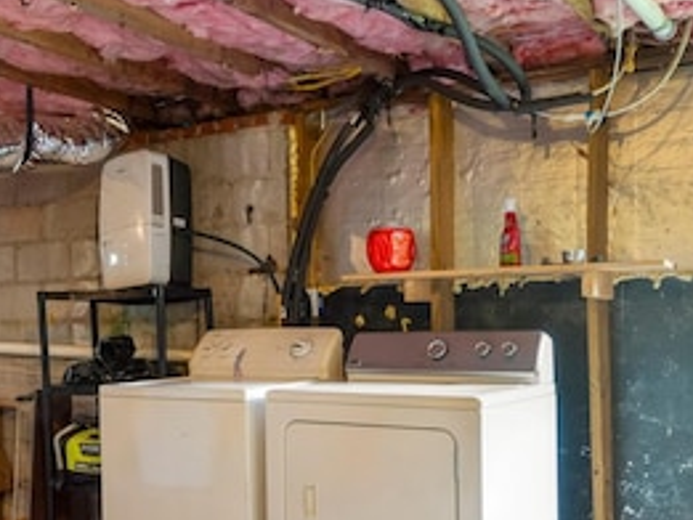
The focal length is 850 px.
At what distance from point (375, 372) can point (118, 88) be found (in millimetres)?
1782

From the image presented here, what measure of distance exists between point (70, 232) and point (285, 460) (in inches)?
89.1

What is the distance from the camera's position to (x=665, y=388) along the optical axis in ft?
9.89

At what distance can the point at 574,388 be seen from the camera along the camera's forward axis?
10.3 ft

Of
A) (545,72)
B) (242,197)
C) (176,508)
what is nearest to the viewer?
(176,508)

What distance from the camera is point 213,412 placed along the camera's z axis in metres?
2.75

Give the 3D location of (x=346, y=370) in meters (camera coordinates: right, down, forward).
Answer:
(-0.01, 0.43, 3.24)

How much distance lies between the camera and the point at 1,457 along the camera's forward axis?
14.0ft

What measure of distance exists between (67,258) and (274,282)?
4.21 ft

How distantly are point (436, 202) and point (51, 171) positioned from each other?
85.8 inches

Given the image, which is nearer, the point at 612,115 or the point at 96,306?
the point at 612,115

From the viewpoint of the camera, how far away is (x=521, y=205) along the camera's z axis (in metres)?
3.32

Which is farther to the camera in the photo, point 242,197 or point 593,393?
point 242,197

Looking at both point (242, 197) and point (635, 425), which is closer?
point (635, 425)

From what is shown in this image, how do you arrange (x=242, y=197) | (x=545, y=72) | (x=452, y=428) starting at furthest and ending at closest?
1. (x=242, y=197)
2. (x=545, y=72)
3. (x=452, y=428)

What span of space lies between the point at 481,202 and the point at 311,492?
1.40 m

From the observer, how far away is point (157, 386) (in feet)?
9.86

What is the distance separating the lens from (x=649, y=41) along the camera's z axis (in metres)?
3.09

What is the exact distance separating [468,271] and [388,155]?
2.50 ft

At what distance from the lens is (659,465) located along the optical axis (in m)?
3.00

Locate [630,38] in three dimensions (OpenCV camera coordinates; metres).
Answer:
(0.95, -0.74, 3.06)

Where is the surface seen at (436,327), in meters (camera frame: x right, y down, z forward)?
(0.34, 0.27, 3.32)

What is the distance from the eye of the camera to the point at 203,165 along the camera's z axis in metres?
4.03
